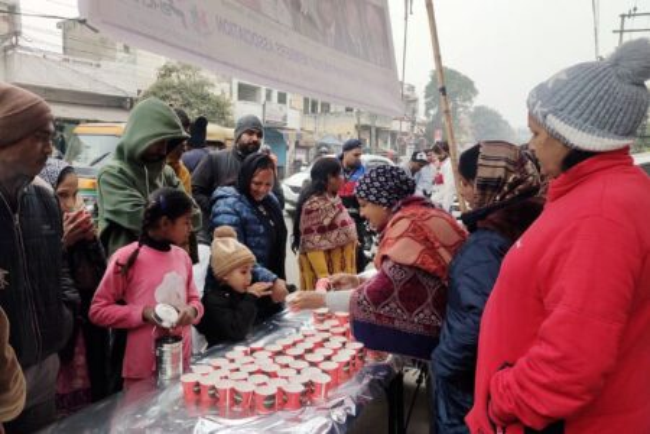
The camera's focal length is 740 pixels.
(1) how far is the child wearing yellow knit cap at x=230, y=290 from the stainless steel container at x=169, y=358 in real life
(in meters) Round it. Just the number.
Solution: 0.6
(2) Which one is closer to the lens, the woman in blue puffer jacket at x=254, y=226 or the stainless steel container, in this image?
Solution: stainless steel container
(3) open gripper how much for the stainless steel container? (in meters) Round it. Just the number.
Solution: 0.1
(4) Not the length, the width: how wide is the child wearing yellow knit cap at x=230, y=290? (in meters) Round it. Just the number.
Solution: 0.3
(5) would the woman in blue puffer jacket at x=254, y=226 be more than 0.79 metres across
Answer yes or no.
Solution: No.
